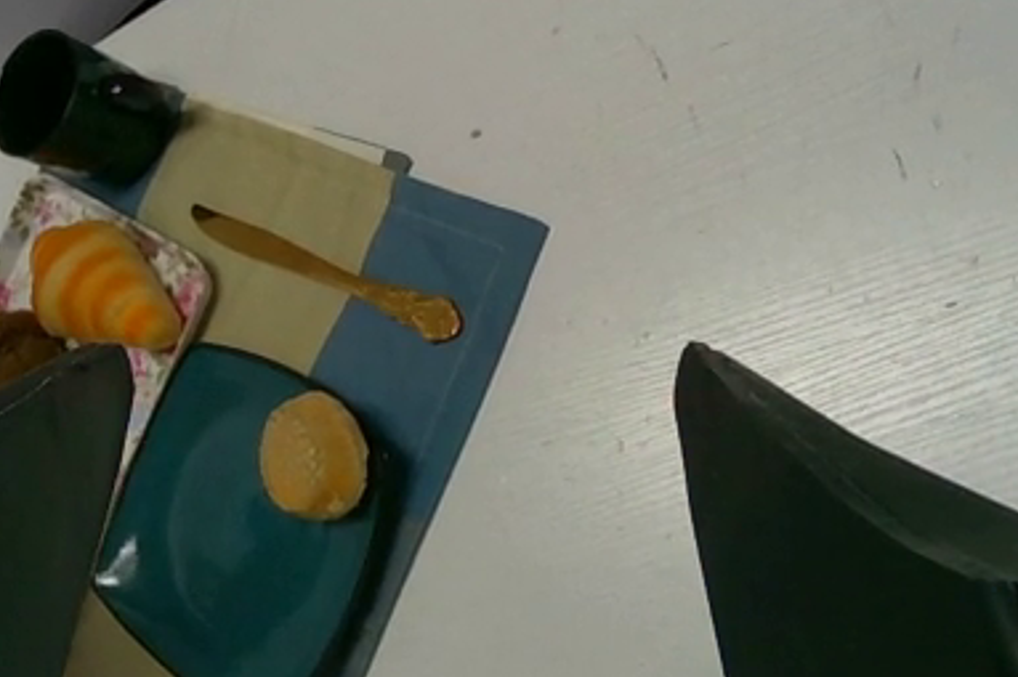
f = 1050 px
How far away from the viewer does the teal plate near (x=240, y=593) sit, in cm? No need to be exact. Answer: 59
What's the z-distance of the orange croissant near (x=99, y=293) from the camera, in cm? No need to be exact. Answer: 67
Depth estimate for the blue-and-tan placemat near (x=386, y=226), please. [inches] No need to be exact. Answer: 24
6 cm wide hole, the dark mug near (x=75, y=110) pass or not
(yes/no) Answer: no
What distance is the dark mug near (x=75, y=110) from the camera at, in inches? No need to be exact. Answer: 26
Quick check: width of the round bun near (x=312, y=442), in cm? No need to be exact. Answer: 6
